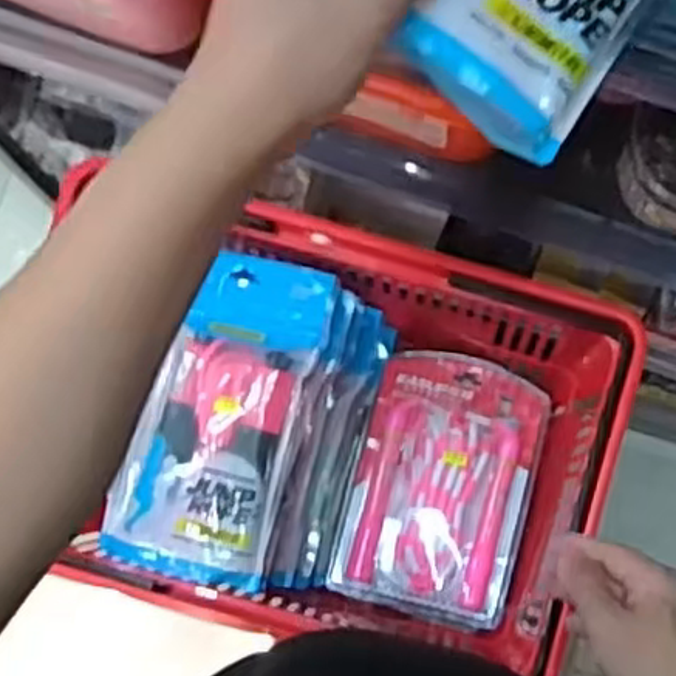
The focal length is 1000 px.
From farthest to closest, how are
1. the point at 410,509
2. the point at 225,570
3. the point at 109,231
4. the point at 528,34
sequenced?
the point at 410,509, the point at 225,570, the point at 528,34, the point at 109,231

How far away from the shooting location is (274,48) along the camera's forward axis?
413 millimetres

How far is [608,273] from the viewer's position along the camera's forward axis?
99.1 centimetres

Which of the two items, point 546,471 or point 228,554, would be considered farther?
point 546,471

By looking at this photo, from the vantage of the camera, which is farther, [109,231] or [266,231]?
[266,231]

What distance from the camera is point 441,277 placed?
33.06 inches

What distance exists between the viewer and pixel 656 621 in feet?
1.79

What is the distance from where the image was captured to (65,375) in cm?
40.8

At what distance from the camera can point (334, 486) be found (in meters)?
0.91

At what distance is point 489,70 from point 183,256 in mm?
160

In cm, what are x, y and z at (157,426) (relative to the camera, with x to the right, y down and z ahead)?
(-14.4, 7.3, 82.3)

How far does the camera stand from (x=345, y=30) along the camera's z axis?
419mm

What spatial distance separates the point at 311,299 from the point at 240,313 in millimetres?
58

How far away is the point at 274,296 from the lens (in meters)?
0.82

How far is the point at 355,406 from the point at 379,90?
0.915 feet

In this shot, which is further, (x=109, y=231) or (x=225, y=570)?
(x=225, y=570)

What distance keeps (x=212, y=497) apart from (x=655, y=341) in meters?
0.54

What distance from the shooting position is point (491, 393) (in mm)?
924

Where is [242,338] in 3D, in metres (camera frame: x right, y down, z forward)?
(-0.075, 0.002, 0.815)

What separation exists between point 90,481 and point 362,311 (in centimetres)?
46.3

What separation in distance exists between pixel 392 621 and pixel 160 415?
0.911 ft

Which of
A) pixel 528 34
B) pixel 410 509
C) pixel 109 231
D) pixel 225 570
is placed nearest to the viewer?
pixel 109 231

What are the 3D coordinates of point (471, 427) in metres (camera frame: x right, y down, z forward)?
(0.119, 0.081, 0.889)
